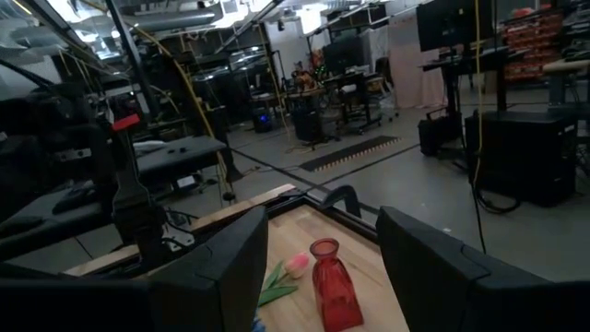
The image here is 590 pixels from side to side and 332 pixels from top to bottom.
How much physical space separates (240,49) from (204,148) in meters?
5.132

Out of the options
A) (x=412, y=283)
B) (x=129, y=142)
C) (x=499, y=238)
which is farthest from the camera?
(x=499, y=238)

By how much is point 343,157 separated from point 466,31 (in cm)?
188.3

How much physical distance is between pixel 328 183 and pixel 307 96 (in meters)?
2.396

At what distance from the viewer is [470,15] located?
224.7 centimetres

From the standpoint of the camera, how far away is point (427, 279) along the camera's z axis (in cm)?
7.5

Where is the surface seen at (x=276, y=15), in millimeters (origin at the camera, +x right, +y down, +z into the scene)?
(-410, -2870, 5633)

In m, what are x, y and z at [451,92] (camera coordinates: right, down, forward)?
(1.576, -0.766, 3.061)

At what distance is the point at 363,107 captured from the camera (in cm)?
511.1

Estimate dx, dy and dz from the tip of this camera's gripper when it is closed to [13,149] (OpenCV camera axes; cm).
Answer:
(-31.2, -3.7, 20.5)

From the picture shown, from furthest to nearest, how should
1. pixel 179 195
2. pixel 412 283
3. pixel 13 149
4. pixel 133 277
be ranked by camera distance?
pixel 179 195 > pixel 133 277 > pixel 13 149 > pixel 412 283

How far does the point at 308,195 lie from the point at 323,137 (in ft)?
13.581

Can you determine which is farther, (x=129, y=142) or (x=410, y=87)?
(x=410, y=87)

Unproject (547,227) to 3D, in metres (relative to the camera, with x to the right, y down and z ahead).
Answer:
(1.408, 0.339, 1.676)

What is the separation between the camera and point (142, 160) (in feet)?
3.591

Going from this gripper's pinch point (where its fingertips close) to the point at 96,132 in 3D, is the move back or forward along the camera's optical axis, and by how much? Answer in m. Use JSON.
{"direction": "forward", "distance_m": 0.239}

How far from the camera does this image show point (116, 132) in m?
0.518

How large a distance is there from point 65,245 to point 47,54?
5.127 m

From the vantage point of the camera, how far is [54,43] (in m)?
4.341

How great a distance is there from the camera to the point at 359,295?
424 millimetres

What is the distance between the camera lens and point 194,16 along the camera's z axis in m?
5.100

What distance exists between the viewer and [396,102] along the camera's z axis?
17.771 ft

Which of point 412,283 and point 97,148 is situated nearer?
point 412,283

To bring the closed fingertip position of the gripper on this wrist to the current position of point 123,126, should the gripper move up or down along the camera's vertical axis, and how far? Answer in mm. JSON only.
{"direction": "up", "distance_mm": 90}

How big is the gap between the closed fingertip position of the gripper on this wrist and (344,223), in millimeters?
520

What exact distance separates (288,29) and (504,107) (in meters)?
4.323
